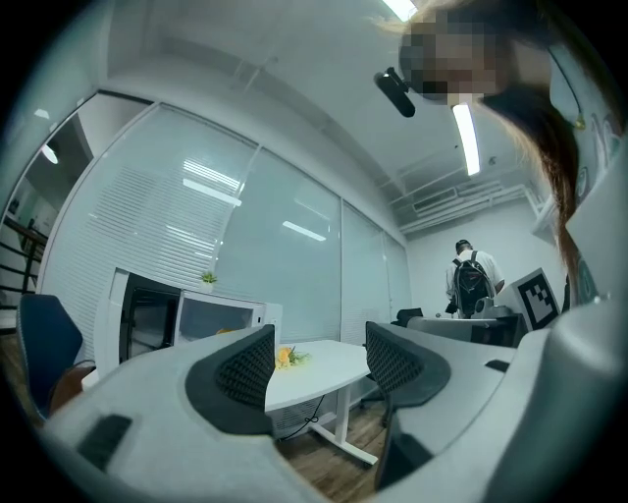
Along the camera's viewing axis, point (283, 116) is 1.45m out.
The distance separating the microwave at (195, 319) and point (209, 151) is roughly 1.14m.
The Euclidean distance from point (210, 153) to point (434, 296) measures 3.74m.
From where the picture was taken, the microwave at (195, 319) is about 0.59m away.
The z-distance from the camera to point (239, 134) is 1.01m.
